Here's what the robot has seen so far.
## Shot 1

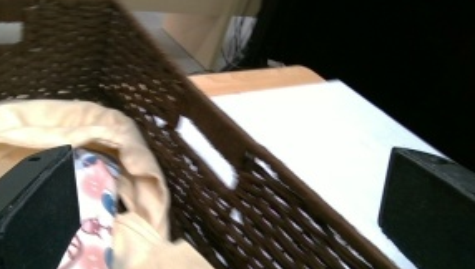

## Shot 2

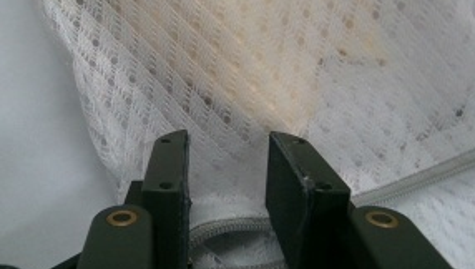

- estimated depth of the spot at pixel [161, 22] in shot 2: 0.125 meters
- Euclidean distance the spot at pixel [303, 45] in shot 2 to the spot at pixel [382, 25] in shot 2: 0.041 meters
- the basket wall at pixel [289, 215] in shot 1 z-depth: 0.238 meters
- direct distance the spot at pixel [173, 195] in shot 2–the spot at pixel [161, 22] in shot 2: 0.076 meters
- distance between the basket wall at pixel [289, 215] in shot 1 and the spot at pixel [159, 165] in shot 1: 0.140 meters
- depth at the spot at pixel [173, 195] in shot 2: 0.070 meters
